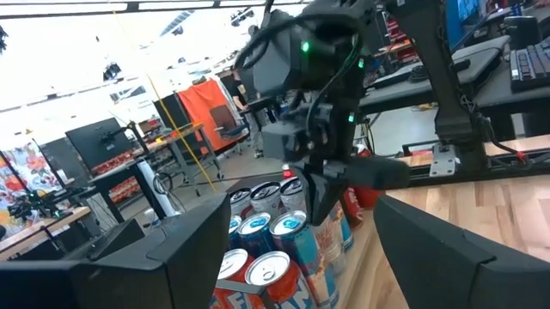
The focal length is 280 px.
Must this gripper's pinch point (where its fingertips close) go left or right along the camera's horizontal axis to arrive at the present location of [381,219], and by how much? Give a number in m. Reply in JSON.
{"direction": "right", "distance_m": 0.027}

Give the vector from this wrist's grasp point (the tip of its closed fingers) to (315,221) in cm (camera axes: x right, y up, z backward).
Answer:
(3.7, -6.1, -23.2)

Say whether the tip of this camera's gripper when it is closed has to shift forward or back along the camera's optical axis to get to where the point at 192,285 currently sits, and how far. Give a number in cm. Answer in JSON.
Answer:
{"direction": "back", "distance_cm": 3.9}

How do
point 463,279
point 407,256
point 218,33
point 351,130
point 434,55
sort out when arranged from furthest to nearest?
point 218,33 > point 434,55 > point 351,130 > point 407,256 > point 463,279

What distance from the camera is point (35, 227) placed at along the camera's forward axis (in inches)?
91.17

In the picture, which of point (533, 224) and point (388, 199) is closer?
point (388, 199)

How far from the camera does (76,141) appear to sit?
269.2 cm

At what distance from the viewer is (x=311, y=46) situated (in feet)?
0.827

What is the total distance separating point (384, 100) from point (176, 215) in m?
3.219

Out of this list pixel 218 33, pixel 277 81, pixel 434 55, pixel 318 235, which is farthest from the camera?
pixel 218 33

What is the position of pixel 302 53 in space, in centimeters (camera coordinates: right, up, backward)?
(2.3, 9.2, -24.8)

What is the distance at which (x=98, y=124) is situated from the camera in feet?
9.707

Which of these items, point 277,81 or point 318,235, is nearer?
point 277,81

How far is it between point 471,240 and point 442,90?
0.555 meters

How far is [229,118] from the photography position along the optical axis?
5.451 meters

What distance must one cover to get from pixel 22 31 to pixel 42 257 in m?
3.094

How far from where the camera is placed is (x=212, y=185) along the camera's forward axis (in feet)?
14.278

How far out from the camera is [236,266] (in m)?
0.340

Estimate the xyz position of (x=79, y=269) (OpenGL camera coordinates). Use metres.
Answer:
(-0.025, -0.014, -0.035)

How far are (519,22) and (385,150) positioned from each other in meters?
1.711

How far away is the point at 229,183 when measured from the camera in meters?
4.127

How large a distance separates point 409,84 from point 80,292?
115.9 centimetres

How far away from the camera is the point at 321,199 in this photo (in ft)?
1.075

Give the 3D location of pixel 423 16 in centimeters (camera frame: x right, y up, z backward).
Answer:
(24.8, 23.9, -46.9)

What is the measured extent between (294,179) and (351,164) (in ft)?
0.545

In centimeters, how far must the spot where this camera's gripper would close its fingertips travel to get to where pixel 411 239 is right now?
4.1

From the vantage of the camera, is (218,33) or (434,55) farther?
(218,33)
